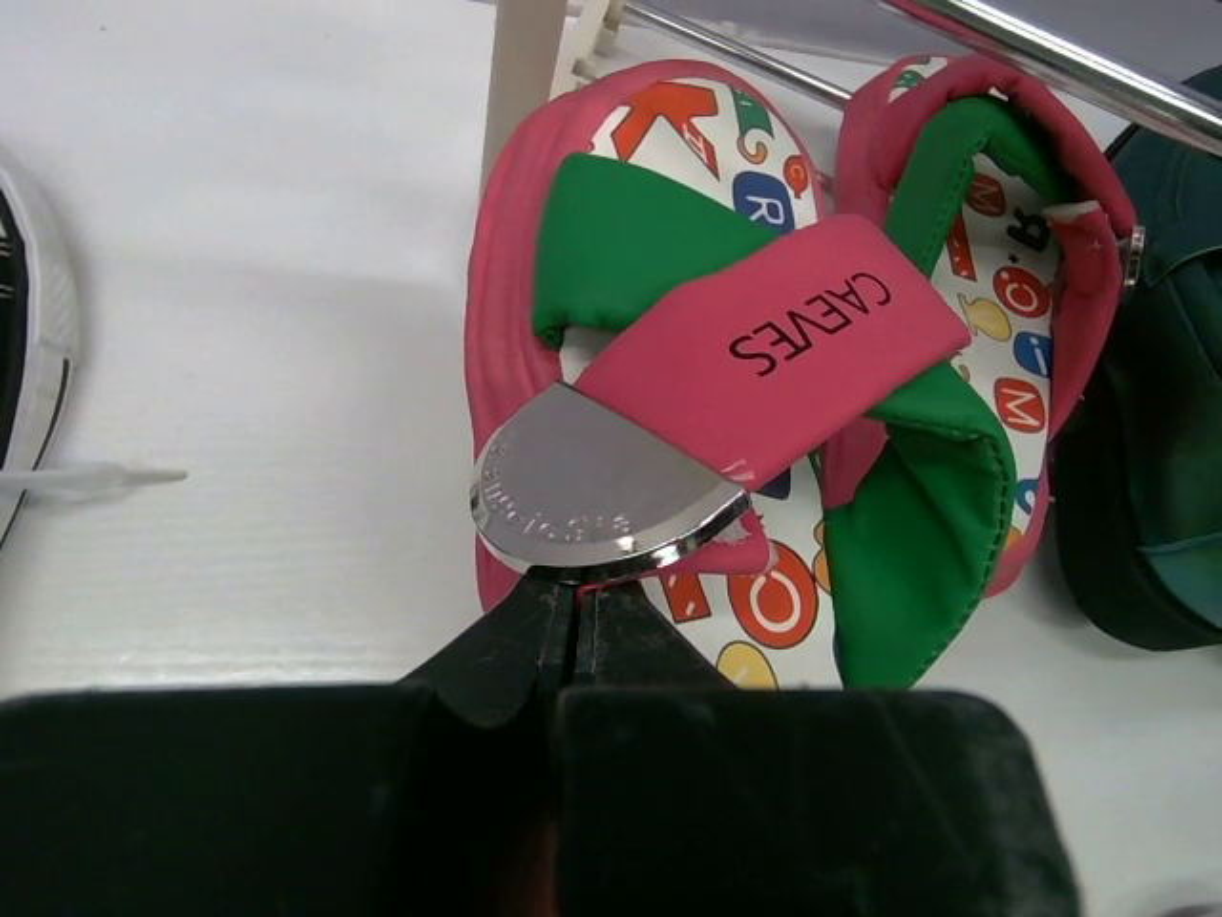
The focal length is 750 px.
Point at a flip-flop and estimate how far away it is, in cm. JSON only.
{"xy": [659, 176], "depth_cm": 17.6}
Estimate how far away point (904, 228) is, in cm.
27.7
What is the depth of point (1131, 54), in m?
0.455
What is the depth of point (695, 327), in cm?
14.4
